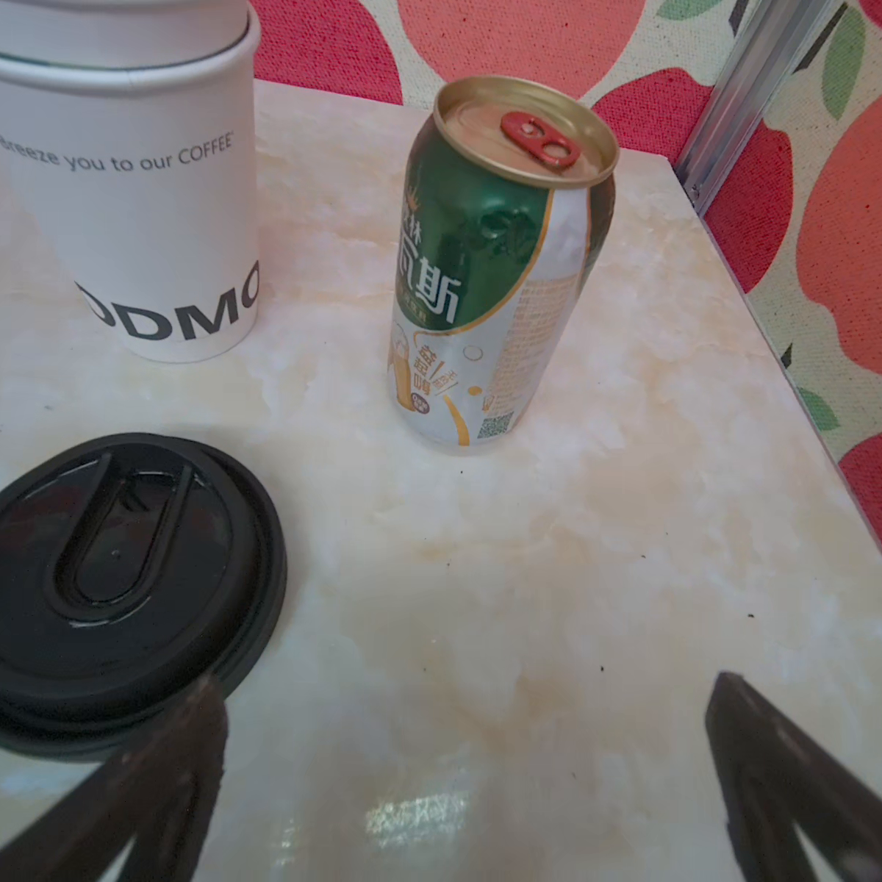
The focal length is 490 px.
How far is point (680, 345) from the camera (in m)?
0.28
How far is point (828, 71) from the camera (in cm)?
35.0
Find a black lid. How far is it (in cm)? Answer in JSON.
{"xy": [107, 586], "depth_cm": 13.5}
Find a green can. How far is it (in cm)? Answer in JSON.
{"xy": [509, 178], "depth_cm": 12.5}
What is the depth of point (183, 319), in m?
0.19
